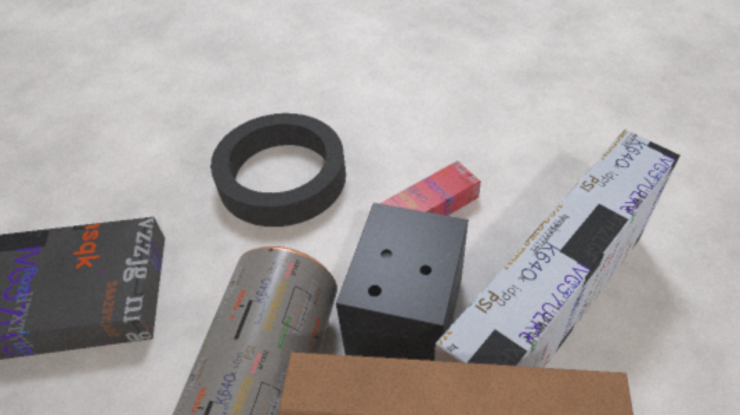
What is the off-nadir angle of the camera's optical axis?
41 deg.
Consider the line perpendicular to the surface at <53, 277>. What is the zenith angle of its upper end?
0 deg.
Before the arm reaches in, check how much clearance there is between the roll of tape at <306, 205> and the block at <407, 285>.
6.6 centimetres.
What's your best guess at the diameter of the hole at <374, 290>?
0.8 centimetres.
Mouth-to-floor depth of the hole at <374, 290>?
0.9 centimetres.
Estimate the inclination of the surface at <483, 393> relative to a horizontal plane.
0 deg.
